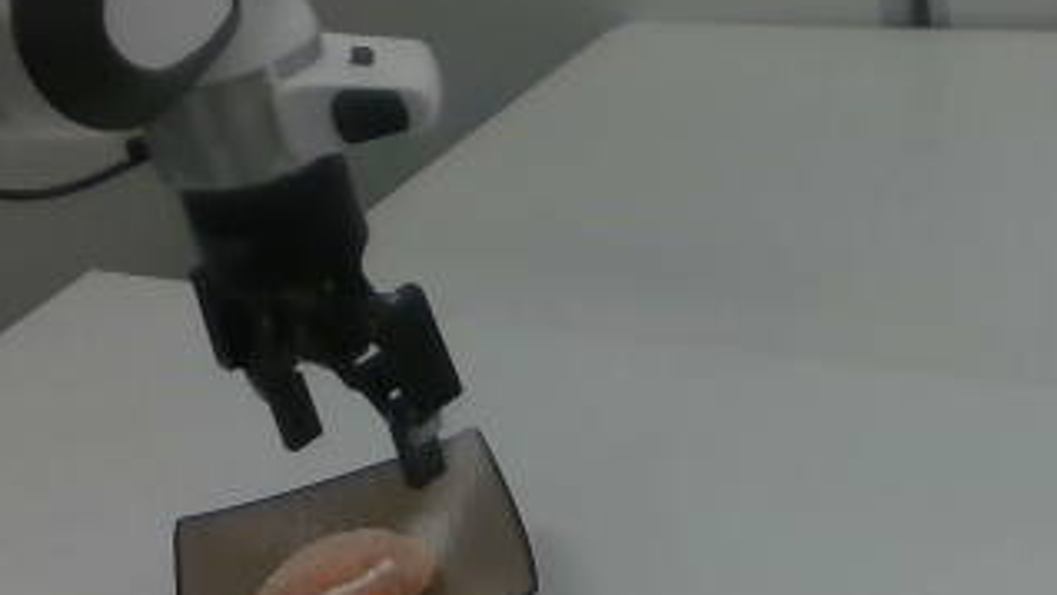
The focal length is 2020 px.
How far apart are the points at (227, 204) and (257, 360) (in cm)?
10.8
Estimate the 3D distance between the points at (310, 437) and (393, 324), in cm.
14.5
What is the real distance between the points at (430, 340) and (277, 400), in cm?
12.5
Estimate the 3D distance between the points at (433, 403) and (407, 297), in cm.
5.1
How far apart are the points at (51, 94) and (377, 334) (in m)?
0.20
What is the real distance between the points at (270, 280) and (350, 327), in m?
0.04
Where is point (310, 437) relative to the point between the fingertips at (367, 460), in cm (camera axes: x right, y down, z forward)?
-3.4, -1.2, 2.6
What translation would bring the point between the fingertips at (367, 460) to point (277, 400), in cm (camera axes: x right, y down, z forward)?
-4.6, -3.0, 0.5
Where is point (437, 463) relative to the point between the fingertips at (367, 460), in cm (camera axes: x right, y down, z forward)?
4.0, 0.2, -3.9
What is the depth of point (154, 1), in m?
0.77
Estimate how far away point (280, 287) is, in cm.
90.8
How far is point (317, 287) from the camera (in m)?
0.92
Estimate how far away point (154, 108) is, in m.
0.80
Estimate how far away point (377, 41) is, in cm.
91.1
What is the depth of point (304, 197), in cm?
89.4
